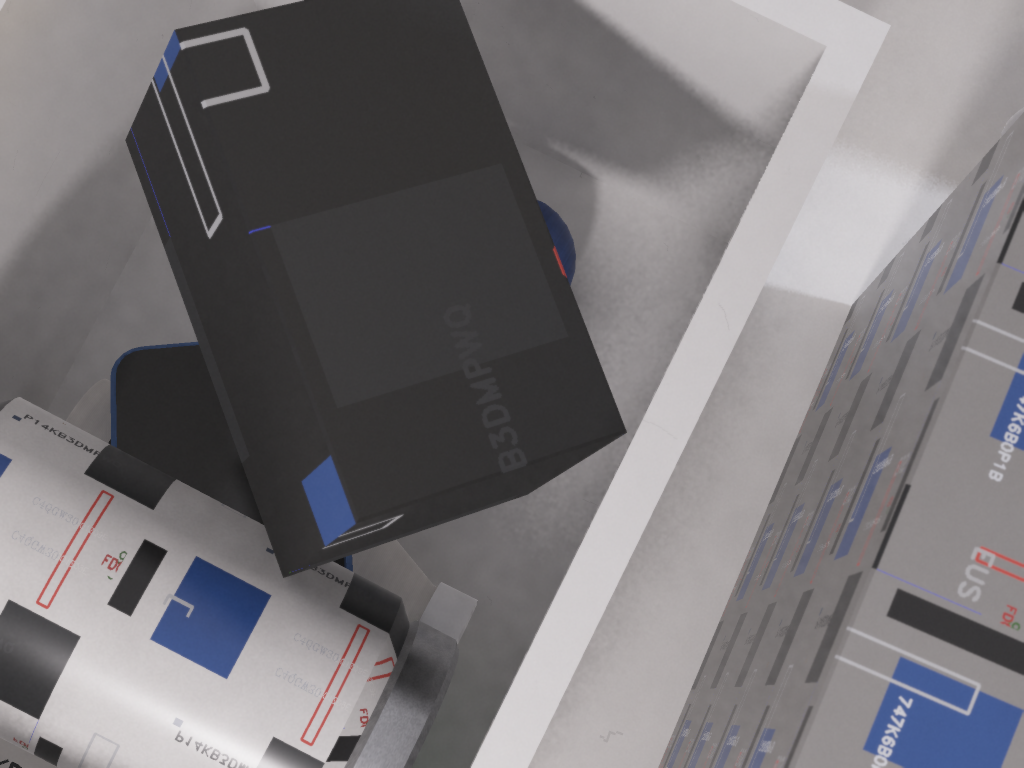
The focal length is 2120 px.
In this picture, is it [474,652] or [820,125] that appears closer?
[820,125]

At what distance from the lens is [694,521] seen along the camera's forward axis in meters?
0.701

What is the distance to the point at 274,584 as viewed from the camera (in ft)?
1.749

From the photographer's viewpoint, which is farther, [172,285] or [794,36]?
[172,285]

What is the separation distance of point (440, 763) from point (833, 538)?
0.236 m

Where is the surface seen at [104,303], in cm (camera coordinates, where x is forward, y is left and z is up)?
(70.7, 13.6, 2.7)

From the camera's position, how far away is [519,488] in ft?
1.762

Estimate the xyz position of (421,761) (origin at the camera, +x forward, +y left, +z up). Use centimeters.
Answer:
(68.6, 2.9, -12.2)

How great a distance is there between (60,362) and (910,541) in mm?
360

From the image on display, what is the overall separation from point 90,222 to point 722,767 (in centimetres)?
26.6

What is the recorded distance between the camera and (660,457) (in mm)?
483

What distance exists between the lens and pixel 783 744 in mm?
427

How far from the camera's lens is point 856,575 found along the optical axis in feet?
1.400

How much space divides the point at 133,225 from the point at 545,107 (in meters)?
0.143

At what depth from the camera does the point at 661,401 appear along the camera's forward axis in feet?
1.591

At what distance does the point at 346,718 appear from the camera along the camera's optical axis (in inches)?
20.55

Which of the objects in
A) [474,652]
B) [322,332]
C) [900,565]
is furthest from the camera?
[474,652]

